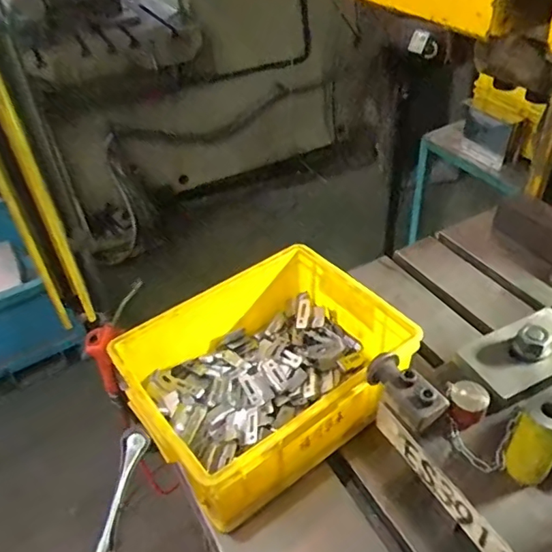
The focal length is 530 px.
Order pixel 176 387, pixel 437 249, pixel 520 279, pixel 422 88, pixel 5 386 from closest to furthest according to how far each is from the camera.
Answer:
pixel 176 387, pixel 520 279, pixel 437 249, pixel 422 88, pixel 5 386

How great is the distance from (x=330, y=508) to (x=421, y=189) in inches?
52.67

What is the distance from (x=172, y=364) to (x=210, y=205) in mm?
2136

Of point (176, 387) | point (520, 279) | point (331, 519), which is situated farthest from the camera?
point (520, 279)

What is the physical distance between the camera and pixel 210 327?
784 millimetres

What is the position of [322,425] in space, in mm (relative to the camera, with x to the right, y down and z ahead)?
(56, 184, 645)

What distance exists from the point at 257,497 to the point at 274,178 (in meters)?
2.41

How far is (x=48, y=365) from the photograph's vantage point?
7.034 feet

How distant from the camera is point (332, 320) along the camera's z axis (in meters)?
0.83

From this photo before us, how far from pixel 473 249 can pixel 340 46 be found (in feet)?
2.70

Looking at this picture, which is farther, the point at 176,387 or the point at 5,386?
the point at 5,386

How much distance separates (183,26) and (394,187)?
111.5 cm

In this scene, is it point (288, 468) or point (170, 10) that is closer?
point (288, 468)

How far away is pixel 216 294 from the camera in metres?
0.77

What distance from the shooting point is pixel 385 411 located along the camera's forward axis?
591 mm

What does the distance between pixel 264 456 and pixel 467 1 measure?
493 millimetres

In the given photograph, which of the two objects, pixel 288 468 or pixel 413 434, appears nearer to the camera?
pixel 413 434

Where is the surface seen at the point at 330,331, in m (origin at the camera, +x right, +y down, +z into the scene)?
(0.084, 0.086, 0.813)

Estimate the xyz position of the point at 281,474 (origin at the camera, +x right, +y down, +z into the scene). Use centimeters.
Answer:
(0.7, 24.5, 64.9)

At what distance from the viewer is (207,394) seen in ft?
2.32

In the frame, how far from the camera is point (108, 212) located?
2.54 m

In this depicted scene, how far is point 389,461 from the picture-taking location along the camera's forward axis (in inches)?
26.24

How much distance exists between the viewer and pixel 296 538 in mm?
618
